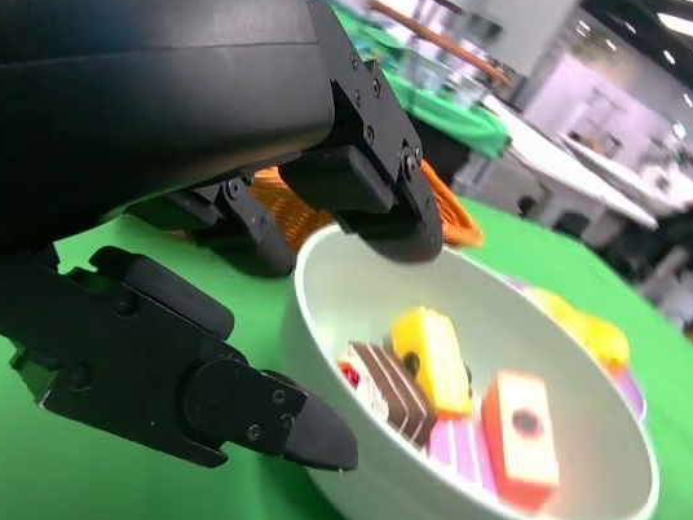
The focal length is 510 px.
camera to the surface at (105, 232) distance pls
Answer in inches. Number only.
13.4
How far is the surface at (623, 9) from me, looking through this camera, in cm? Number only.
447.9
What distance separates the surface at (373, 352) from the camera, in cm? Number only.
30.2
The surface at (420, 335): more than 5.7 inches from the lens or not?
Yep
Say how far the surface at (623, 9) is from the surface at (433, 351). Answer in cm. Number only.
531.1
